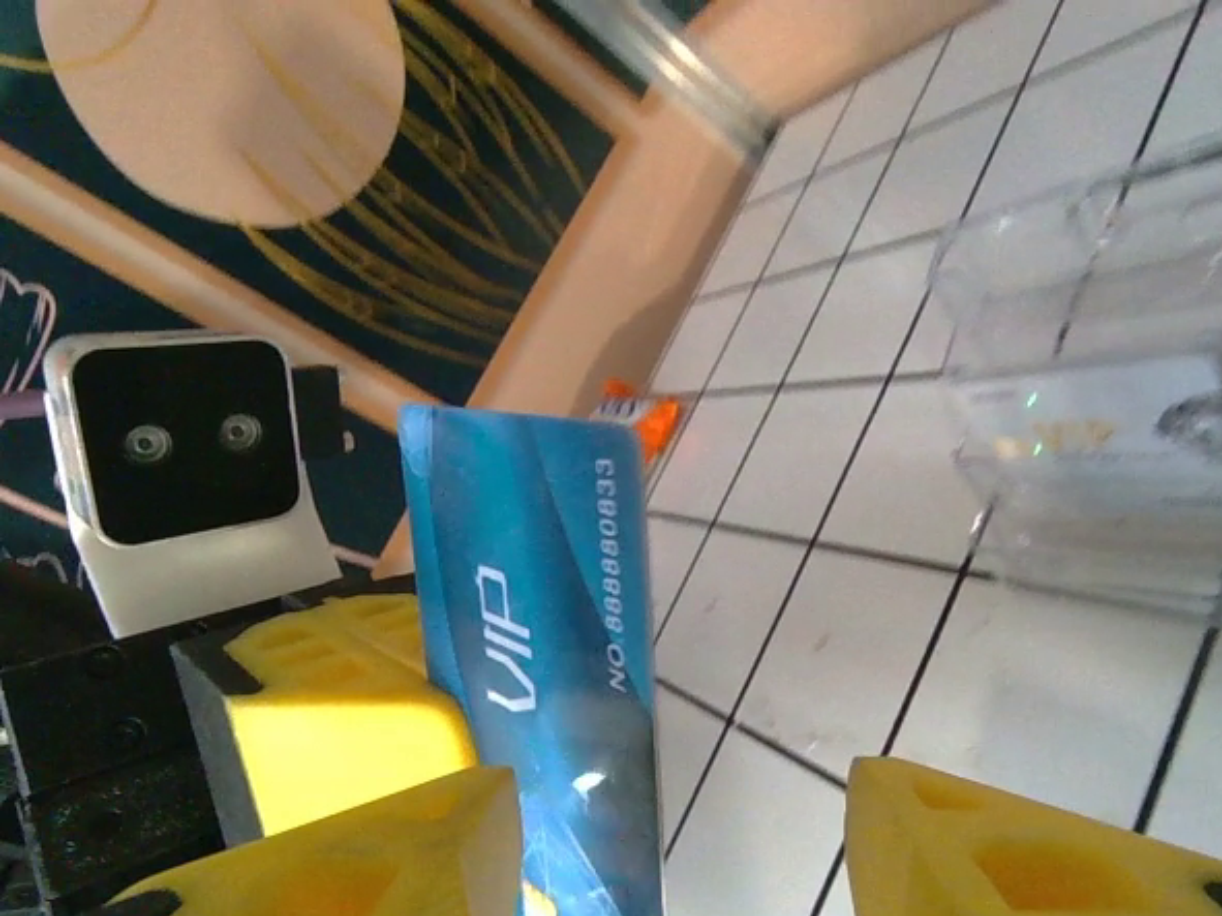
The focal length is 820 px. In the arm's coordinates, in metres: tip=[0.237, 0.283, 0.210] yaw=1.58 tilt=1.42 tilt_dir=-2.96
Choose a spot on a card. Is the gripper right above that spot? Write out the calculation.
Card: at (546, 683)
Where the gripper would land: (679, 806)
Offset right in the image ~ -0.008 m
Offset up in the image ~ 0.016 m
Image right, in the arm's axes = (cos(yaw), sin(yaw)) = (cos(1.58), sin(1.58)) = (-0.009, 1.000)
Image up, in the arm's axes = (-sin(yaw), cos(yaw)) = (-1.000, -0.009)
Move = offset right * image right + offset up * image up = -0.008 * (-0.009, 1.000) + 0.016 * (-1.000, -0.009) = (-0.016, -0.008) m
New position = tip + move = (0.237, 0.283) + (-0.016, -0.008) = (0.221, 0.275) m
Length of the move = sqrt((-0.016)**2 + (-0.008)**2) = 0.018 m
Lined up (within 0.02 m)? 0.018 < 0.02, so yes
